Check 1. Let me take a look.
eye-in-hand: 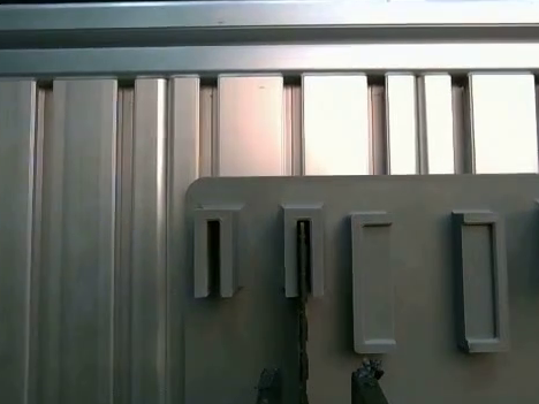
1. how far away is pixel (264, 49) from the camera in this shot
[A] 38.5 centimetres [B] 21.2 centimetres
B
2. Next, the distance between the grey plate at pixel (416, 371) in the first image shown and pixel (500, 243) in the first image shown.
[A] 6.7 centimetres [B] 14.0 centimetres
A
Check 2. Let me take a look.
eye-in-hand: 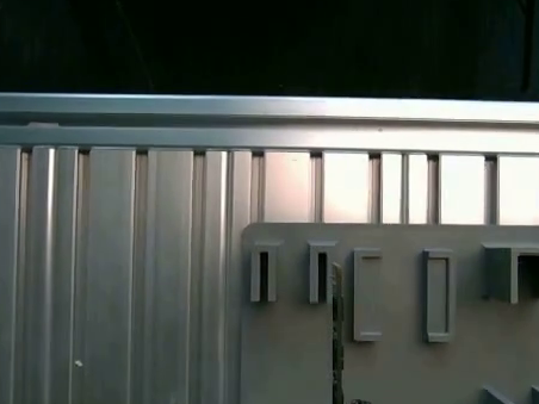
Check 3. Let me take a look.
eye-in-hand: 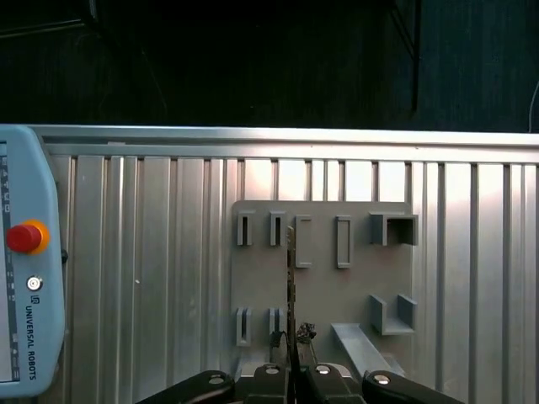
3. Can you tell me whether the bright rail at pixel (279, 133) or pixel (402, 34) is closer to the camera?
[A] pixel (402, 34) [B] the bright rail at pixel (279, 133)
B
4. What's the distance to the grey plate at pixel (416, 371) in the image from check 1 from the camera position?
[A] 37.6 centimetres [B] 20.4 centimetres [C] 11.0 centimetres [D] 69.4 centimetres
B
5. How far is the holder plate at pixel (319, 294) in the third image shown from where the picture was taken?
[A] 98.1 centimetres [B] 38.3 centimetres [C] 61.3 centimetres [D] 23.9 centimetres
B
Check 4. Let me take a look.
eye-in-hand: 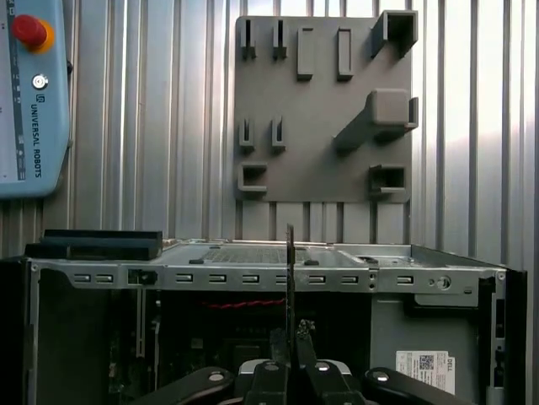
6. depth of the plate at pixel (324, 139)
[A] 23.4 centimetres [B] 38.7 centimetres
B
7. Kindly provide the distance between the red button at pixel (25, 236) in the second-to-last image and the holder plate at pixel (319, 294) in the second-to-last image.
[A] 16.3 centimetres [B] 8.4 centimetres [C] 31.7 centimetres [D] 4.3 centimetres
C
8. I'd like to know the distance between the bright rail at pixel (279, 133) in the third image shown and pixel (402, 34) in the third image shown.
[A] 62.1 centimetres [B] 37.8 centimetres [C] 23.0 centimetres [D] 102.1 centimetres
D
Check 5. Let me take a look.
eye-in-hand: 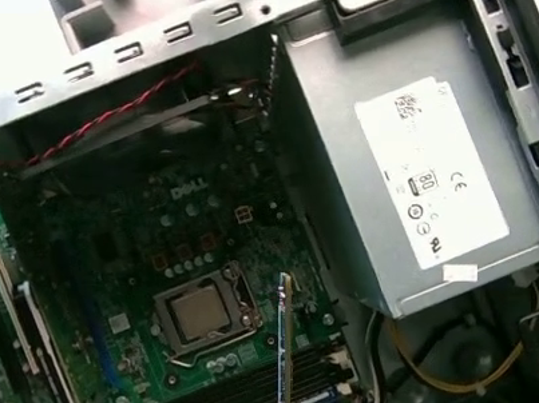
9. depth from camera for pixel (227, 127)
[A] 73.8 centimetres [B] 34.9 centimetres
B
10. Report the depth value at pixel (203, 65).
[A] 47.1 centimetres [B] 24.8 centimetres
B
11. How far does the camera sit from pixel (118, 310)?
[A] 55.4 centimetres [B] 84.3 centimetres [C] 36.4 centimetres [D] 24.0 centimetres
C
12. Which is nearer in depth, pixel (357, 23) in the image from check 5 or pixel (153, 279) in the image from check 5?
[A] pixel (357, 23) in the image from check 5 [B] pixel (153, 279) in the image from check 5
A
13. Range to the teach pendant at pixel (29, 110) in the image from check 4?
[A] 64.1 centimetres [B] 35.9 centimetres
B
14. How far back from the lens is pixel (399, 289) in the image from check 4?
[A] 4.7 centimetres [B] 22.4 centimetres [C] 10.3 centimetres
B
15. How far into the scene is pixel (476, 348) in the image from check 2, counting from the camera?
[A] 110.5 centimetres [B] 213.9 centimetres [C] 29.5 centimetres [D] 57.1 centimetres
C
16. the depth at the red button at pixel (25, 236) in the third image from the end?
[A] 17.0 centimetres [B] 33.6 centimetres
B
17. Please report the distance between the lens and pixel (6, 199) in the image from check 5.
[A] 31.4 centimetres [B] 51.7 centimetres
A
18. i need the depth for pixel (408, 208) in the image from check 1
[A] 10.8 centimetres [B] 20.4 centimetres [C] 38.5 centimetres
B
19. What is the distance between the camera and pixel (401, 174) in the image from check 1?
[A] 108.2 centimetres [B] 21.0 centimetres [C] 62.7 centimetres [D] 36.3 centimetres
B
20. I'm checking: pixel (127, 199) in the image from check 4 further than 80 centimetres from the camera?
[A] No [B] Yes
A
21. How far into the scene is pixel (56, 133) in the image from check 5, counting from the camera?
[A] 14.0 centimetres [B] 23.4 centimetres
B
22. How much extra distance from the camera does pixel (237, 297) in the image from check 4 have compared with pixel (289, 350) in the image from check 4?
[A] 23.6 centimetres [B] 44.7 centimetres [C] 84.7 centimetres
A
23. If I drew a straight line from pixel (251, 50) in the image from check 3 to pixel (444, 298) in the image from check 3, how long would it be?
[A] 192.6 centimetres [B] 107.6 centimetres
B
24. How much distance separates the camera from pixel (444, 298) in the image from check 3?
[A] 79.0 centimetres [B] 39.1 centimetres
B
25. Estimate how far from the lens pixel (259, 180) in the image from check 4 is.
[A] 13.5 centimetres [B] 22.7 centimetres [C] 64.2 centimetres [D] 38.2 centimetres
D
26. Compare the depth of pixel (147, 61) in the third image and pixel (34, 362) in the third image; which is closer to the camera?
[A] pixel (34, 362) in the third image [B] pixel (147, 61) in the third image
A
